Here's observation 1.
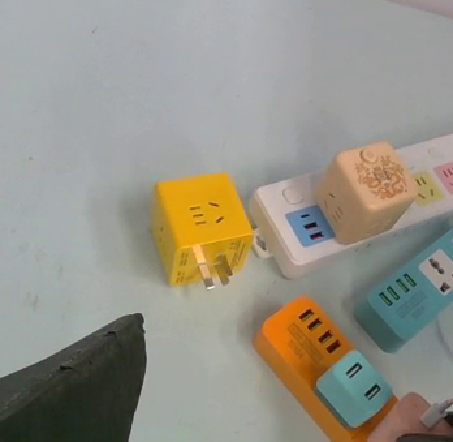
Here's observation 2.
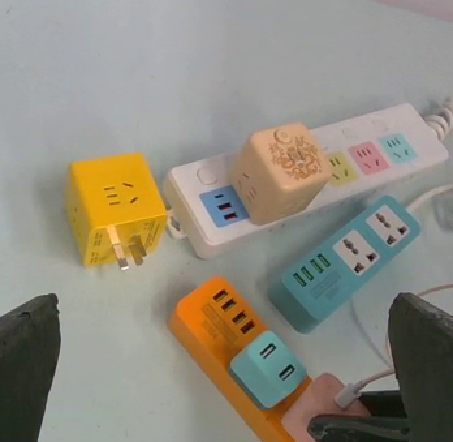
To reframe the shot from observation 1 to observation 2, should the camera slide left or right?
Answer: Right
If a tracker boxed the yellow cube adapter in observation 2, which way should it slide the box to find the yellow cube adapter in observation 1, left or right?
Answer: Right
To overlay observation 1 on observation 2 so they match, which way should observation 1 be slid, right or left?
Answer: Left
